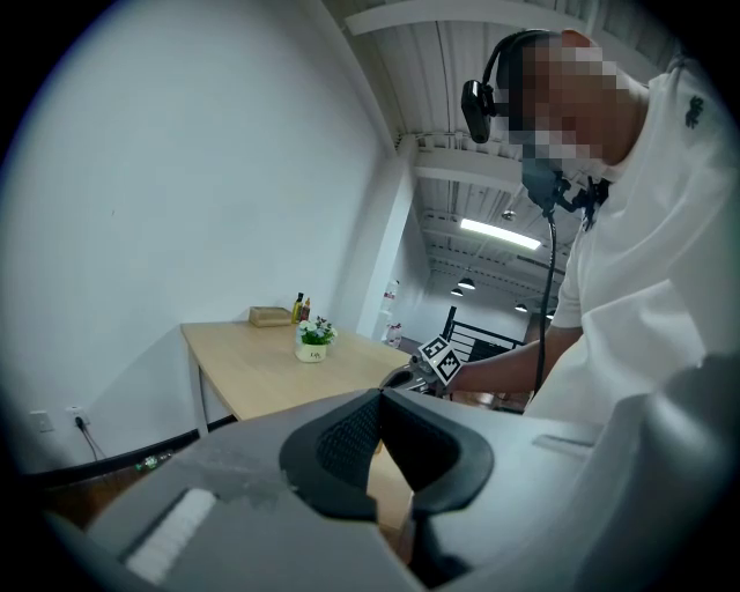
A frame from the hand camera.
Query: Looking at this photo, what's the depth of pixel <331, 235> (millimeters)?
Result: Roughly 1302 mm.
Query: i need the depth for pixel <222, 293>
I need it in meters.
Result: Around 0.704 m.
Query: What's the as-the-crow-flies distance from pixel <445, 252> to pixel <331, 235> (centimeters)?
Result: Just about 373.9 cm.
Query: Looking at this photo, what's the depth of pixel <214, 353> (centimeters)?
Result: The camera is 47.5 cm from pixel <214, 353>.
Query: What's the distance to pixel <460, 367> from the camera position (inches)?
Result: It's roughly 14.1 in from the lens.
